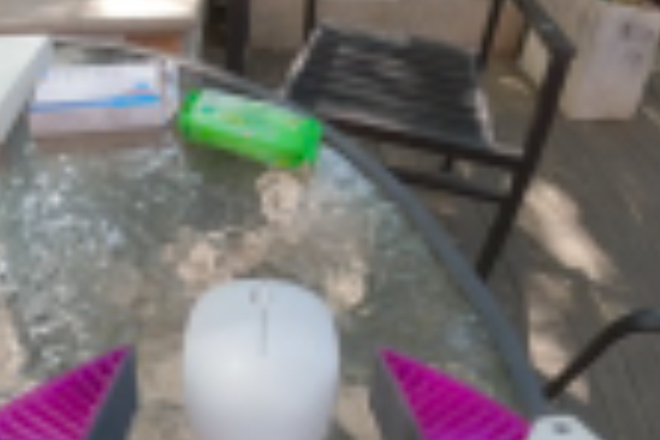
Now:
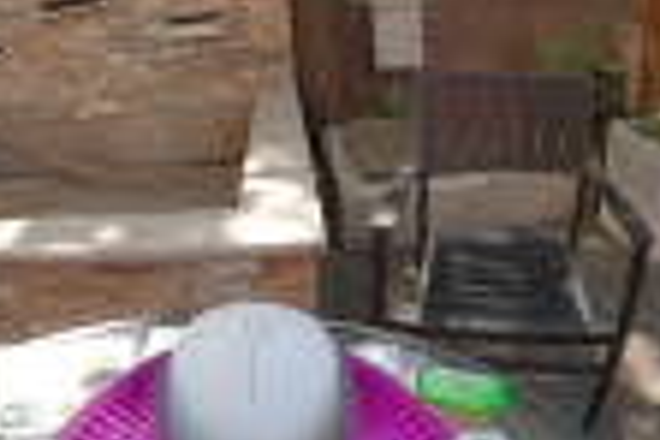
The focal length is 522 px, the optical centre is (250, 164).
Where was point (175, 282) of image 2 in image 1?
hidden
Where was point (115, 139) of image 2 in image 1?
out of view
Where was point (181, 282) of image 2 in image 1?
hidden
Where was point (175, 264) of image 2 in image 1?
hidden
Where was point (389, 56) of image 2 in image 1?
out of view
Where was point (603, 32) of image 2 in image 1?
out of view
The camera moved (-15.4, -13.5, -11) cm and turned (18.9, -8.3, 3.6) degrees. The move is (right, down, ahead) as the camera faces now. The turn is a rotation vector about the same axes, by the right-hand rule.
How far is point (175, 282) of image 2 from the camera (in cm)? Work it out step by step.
In image 1: hidden, so can't triangulate
Estimated depth ≈ 142.5 cm
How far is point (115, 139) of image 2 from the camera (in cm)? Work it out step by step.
In image 1: out of view, so can't triangulate
Estimated depth ≈ 326.9 cm
